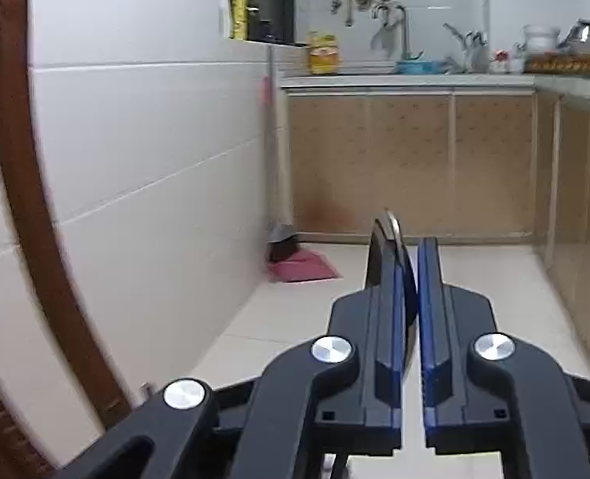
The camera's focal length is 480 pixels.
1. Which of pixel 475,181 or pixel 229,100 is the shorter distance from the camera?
Pixel 229,100, it seems.
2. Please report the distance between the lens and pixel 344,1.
I'd estimate 2.44 m.
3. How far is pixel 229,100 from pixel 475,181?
Somewhere around 1.16 m.
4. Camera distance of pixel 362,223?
Around 2.32 m.
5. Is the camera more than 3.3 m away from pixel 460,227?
no
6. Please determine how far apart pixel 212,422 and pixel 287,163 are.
About 2.21 m.
